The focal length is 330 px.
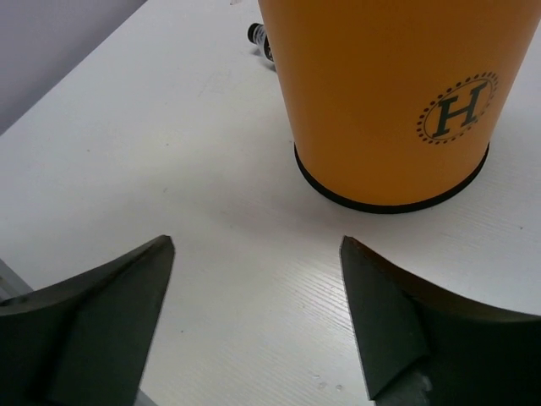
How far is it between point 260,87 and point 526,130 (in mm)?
363

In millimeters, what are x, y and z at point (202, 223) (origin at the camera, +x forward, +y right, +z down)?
(422, -87, 20)

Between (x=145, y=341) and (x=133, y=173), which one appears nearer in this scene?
(x=145, y=341)

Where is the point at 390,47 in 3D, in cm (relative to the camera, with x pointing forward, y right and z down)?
(20.6, 7.5, -10.0)

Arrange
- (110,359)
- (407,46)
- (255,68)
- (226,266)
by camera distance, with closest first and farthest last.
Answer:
1. (110,359)
2. (407,46)
3. (226,266)
4. (255,68)

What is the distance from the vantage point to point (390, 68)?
21.8cm

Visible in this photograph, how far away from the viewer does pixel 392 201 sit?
1.154 feet

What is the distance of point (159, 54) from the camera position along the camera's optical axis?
0.664 m

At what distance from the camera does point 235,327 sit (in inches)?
13.57

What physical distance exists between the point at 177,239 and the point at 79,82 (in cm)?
49.6

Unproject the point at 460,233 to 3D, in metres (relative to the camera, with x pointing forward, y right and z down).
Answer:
(0.337, 0.194, 0.026)

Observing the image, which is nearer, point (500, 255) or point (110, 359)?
point (110, 359)

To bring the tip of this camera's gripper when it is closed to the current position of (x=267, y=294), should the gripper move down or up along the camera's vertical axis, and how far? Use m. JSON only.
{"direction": "down", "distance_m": 0.076}

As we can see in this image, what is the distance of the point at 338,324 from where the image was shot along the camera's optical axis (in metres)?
0.321

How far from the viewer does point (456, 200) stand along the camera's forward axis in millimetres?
356

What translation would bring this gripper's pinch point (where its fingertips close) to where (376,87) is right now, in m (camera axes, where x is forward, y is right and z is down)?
(0.084, 0.081, -0.102)

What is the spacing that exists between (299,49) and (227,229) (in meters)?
0.233

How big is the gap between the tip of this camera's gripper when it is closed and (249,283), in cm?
22.7

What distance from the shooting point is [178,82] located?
59.7 centimetres

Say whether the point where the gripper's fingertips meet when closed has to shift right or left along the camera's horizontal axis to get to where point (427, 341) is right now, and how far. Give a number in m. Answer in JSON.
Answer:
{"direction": "right", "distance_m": 0.041}

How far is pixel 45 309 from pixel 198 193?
38.8cm

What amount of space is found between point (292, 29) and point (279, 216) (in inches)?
8.57

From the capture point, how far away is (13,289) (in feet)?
1.464

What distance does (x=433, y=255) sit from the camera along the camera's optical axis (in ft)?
1.088

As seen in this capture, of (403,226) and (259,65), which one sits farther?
(259,65)

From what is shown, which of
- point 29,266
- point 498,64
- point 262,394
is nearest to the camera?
point 498,64

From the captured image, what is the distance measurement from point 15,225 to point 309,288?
47.2 cm
